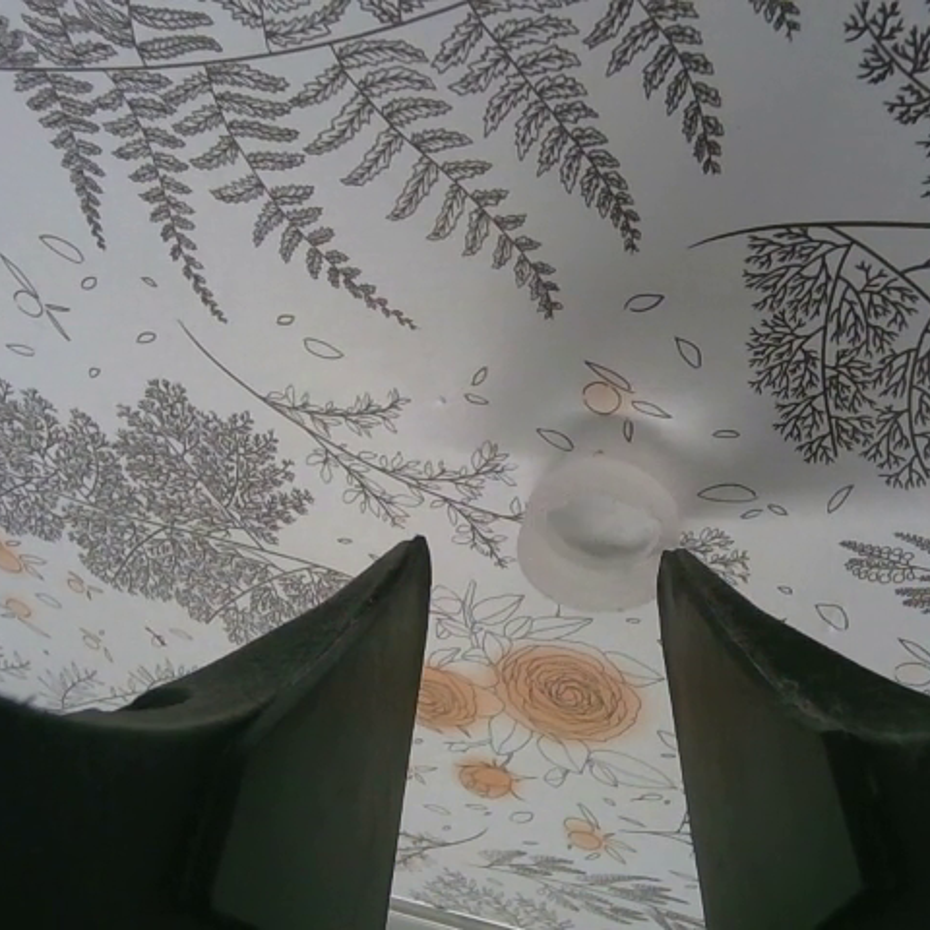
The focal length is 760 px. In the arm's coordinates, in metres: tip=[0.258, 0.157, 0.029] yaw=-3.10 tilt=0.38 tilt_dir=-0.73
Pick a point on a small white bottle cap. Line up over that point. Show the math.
Small white bottle cap: at (597, 531)
Going straight down, the gripper lands at: (568, 502)
Offset right in the image ~ 0.007 m
Offset up in the image ~ -0.006 m
Image right, in the arm's axes = (cos(yaw), sin(yaw)) = (cos(-3.10), sin(-3.10)) = (-0.999, -0.042)
Image up, in the arm's axes = (-sin(yaw), cos(yaw)) = (0.042, -0.999)
Move = offset right * image right + offset up * image up = 0.007 * (-0.999, -0.042) + (-0.006) * (0.042, -0.999) = (-0.007, 0.006) m
Goal = tip + move = (0.258, 0.157) + (-0.007, 0.006) = (0.251, 0.163) m
Length of the move = sqrt((-0.007)**2 + 0.006**2) = 0.009 m
Lined up to begin with (within 0.02 m)? 0.009 < 0.02, so yes
